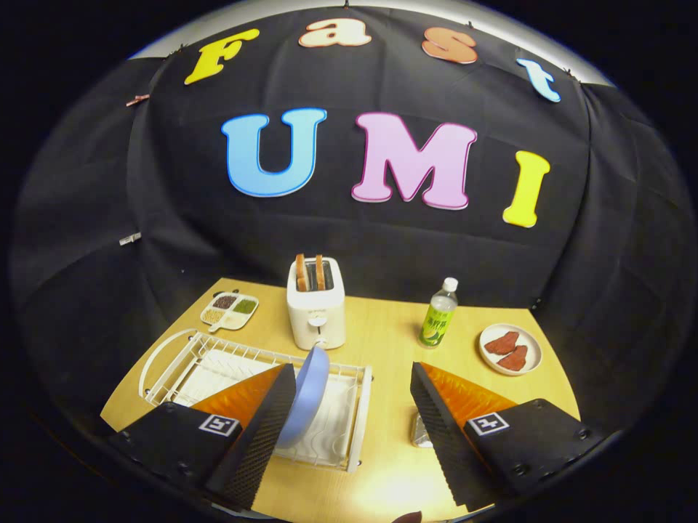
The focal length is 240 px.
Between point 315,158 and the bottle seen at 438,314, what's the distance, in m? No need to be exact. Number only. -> 0.58
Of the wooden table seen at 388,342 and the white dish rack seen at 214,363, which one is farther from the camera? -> wooden table
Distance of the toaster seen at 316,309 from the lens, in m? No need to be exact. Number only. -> 0.46
